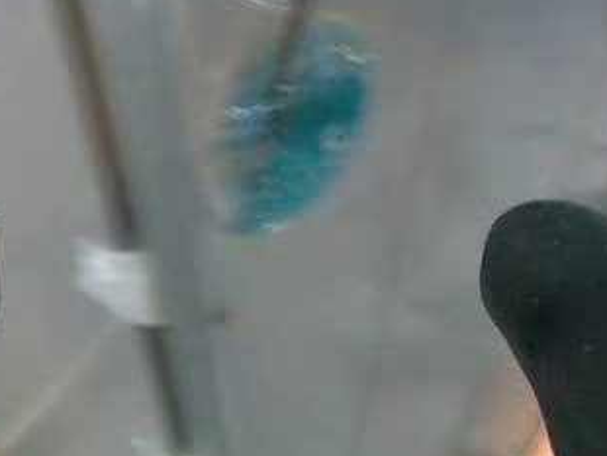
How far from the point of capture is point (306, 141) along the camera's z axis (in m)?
0.279

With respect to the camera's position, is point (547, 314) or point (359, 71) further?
point (359, 71)

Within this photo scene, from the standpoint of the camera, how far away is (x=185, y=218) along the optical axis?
25.2 cm

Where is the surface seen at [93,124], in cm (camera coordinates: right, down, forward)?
(-6.7, -3.3, 24.6)

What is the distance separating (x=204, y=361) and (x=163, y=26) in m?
0.136

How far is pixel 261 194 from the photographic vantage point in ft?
0.900

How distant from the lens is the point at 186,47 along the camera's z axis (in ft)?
0.716

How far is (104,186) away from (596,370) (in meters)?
0.206

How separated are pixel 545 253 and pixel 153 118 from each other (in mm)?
155

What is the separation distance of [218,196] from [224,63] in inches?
1.82

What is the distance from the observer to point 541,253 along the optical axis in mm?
95

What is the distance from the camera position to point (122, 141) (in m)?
0.239

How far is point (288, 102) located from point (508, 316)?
0.170 meters

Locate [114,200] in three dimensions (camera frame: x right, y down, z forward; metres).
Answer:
(-0.064, -0.009, 0.265)

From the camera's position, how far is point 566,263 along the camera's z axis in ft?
0.297

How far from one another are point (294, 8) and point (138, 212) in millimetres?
82

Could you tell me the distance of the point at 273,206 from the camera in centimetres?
28.3

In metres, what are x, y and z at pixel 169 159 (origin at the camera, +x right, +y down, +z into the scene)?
(-0.041, -0.021, 0.238)

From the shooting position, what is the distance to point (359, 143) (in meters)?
0.307
